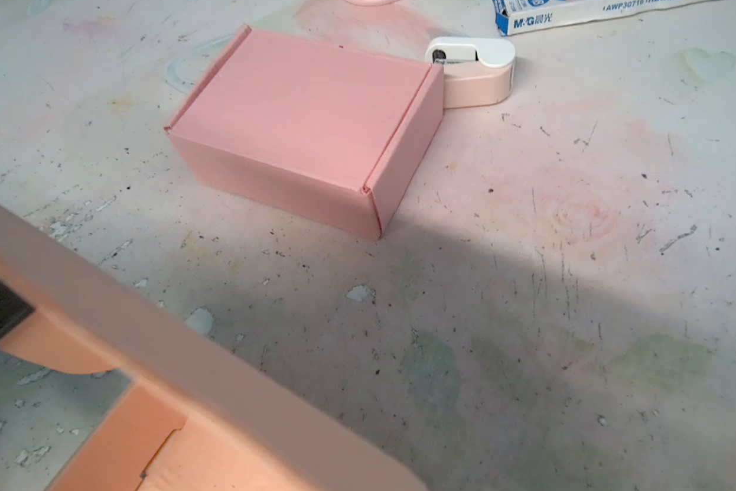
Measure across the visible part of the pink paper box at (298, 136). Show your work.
Actual span ≈ 10.9 cm
Opposite edges: (276, 206), (329, 45)
Span in pixels = sqrt((329 - 276)^2 + (206 - 45)^2) = 169 px
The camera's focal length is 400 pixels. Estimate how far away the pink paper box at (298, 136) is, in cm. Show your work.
Depth = focal length * actual span / span in pixels = 400 * 10.9 / 169 = 25.8 cm
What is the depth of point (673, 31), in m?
0.305
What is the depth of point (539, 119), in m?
0.283
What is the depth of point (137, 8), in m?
0.406
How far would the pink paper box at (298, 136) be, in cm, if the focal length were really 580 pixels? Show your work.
Depth = focal length * actual span / span in pixels = 580 * 10.9 / 169 = 37.4 cm
